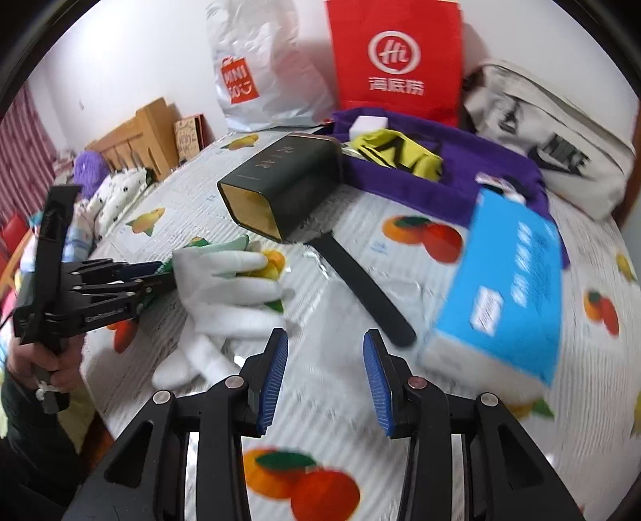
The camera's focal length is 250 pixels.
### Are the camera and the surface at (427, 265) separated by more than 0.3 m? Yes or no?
No

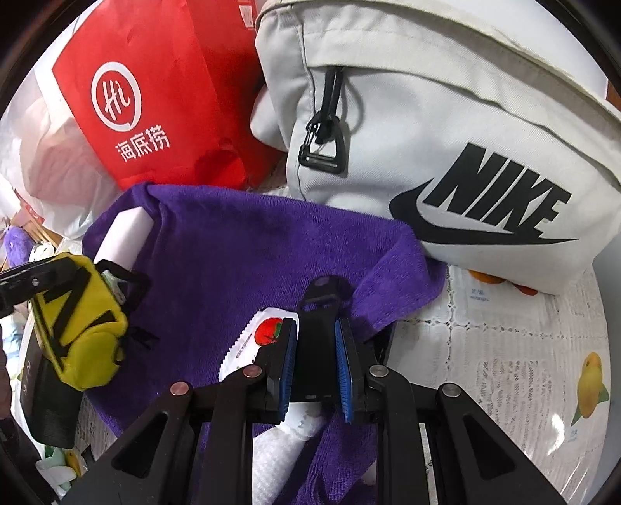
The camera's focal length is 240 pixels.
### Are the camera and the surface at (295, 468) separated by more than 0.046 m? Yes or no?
Yes

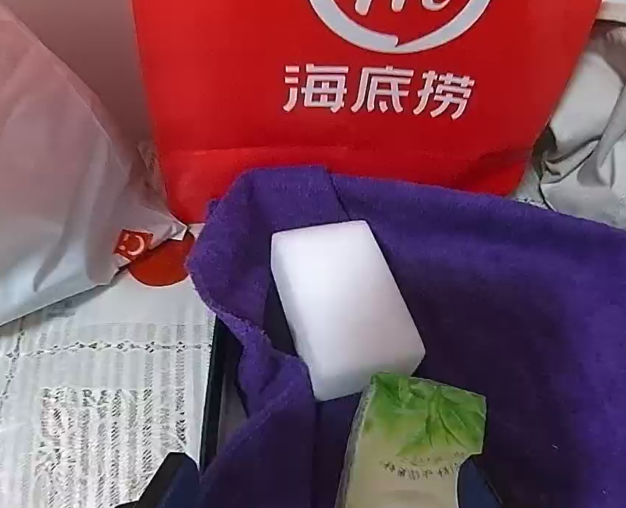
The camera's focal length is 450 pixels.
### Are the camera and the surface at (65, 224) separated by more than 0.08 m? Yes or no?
Yes

